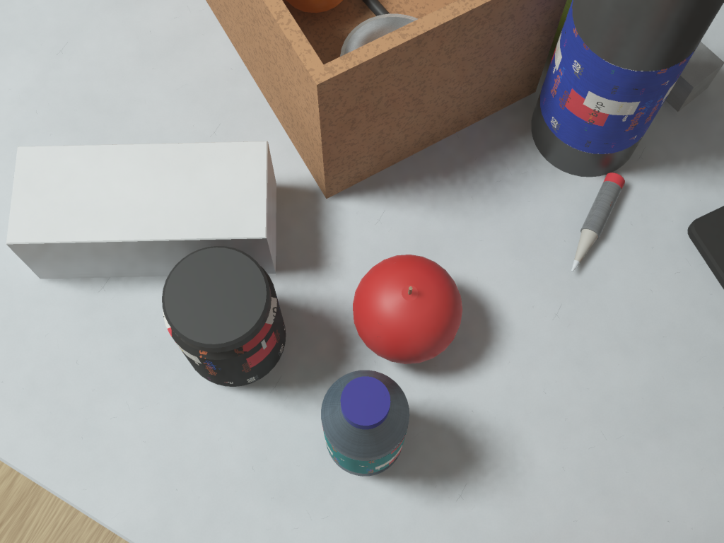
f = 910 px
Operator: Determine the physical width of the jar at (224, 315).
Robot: approx. 7.5 cm
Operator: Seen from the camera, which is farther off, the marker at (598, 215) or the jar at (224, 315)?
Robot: the marker
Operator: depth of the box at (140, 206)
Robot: approx. 64.4 cm
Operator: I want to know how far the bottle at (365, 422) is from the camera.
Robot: approx. 54.0 cm
